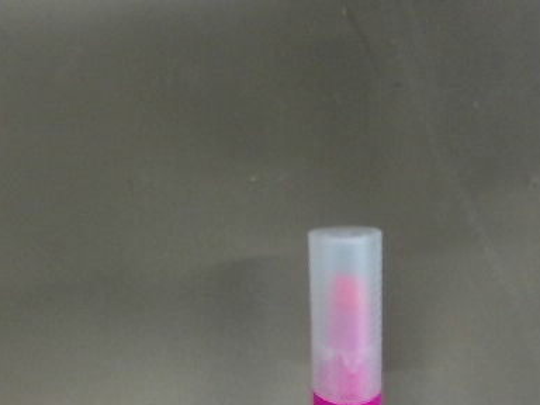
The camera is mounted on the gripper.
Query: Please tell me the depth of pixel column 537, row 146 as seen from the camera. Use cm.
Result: Around 15.8 centimeters.
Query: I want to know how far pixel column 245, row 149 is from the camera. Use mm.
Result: About 166 millimeters.
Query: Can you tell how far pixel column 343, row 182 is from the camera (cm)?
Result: Its depth is about 16.5 centimeters.
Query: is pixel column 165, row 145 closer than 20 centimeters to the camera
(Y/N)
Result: Y
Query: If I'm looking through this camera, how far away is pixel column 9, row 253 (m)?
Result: I'd estimate 0.178 meters.
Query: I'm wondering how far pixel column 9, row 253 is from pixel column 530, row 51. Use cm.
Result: 14.3 centimeters
